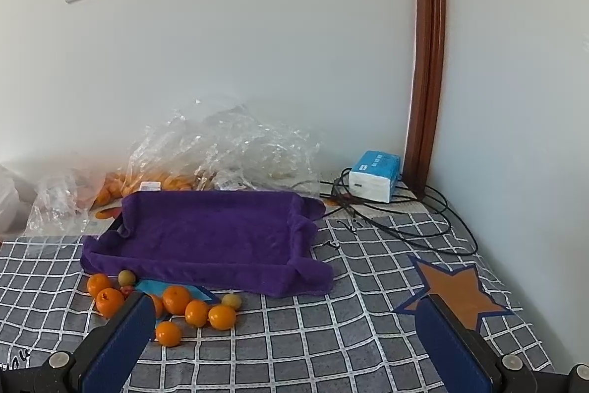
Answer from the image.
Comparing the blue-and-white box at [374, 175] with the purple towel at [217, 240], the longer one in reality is the purple towel.
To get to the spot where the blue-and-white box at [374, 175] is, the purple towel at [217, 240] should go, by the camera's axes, 289 millimeters right, 118 millimeters up and 90 millimeters forward.
